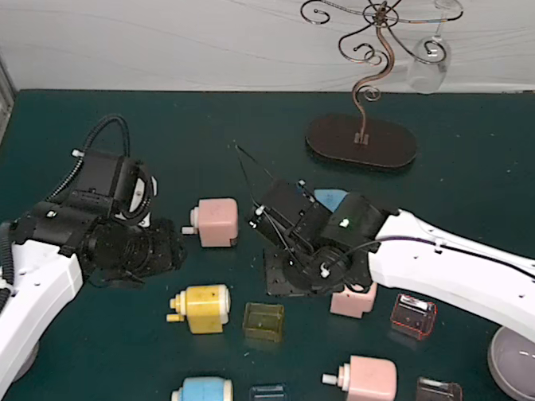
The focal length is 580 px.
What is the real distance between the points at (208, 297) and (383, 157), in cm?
45.0
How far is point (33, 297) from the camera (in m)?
0.502
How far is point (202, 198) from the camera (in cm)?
97.2
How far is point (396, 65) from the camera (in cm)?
97.9
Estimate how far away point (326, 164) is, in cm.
113.7
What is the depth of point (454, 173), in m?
1.118
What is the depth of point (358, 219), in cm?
57.6
